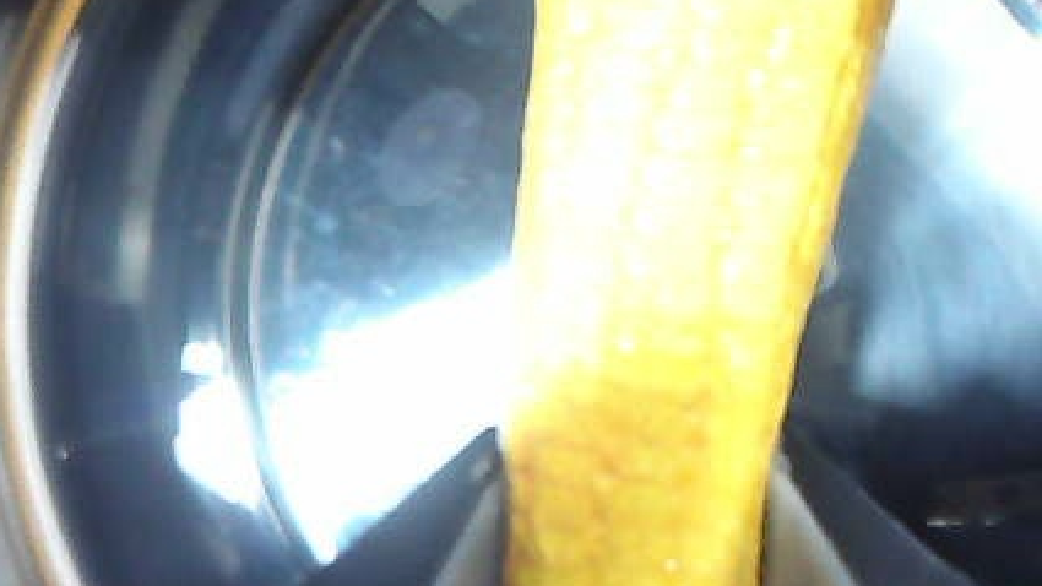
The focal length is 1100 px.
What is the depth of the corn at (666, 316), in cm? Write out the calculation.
True size ≈ 3.0 cm
Edge pixels: (516, 302), (802, 329)
Size in the image = √((802 − 516)² + (329 − 302)²) = 287 px
Distance = focal length × true size ÷ size in the image = 1100 × 3.0 ÷ 287 = 11.5 cm
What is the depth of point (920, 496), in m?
0.17
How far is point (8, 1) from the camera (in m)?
0.14
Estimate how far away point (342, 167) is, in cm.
17.1
